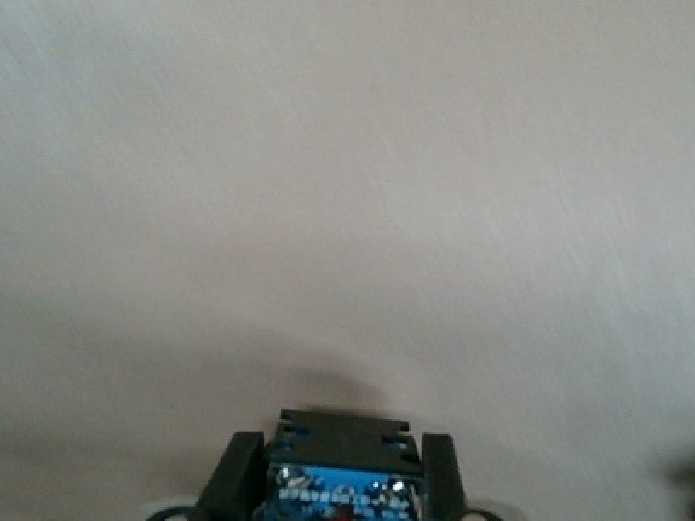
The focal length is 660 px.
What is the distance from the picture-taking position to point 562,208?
175 millimetres

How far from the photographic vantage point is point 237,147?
0.17 metres

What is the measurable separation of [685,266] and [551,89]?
0.207 feet

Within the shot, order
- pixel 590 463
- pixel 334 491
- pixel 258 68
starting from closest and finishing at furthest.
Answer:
1. pixel 334 491
2. pixel 258 68
3. pixel 590 463

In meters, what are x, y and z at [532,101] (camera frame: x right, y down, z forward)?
(0.049, -0.042, 0.171)

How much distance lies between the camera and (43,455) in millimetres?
173

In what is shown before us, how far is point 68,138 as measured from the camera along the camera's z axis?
0.536ft

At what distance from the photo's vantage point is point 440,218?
17.3 cm

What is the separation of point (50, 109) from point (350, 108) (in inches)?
2.86

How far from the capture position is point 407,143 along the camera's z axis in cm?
17.0

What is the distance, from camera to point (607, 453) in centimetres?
18.5

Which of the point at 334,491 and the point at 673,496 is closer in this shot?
the point at 334,491

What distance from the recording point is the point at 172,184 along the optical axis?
167mm

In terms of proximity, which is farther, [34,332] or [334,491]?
[34,332]

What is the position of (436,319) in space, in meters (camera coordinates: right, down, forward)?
(0.024, 0.016, 0.176)

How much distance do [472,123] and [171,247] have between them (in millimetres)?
84

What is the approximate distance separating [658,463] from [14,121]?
0.641ft

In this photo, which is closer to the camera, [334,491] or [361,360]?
[334,491]

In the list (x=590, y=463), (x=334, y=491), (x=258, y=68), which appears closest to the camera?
(x=334, y=491)

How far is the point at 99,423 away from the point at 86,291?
3.4cm

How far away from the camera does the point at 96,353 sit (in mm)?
170

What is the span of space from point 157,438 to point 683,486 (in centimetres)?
15.0

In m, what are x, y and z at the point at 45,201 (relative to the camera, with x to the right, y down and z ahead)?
(-0.074, -0.014, 0.165)
